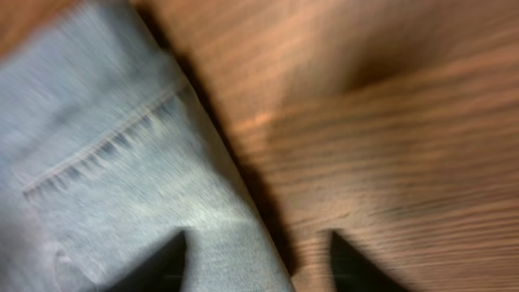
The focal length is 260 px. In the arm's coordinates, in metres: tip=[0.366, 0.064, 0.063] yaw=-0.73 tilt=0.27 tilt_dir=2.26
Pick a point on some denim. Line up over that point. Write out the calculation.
Denim: pixel (119, 177)
Going straight down, the gripper lands at: (288, 160)
Gap right in the image ~ -0.106 m
Gap up in the image ~ -0.015 m
Image right, in the arm's axes = (cos(yaw), sin(yaw)) = (cos(-0.73), sin(-0.73)) = (0.745, -0.667)
Image up, in the arm's axes = (-sin(yaw), cos(yaw)) = (0.667, 0.745)
Move = gap right * image right + gap up * image up = -0.106 * (0.745, -0.667) + (-0.015) * (0.667, 0.745) = (-0.089, 0.060) m
Target = tip + move = (0.366, 0.064) + (-0.089, 0.060) = (0.277, 0.124) m
Distance to move = sqrt((-0.089)**2 + 0.060**2) = 0.107 m
Lined up before moving (within 0.02 m)? 0.107 >= 0.02, so no
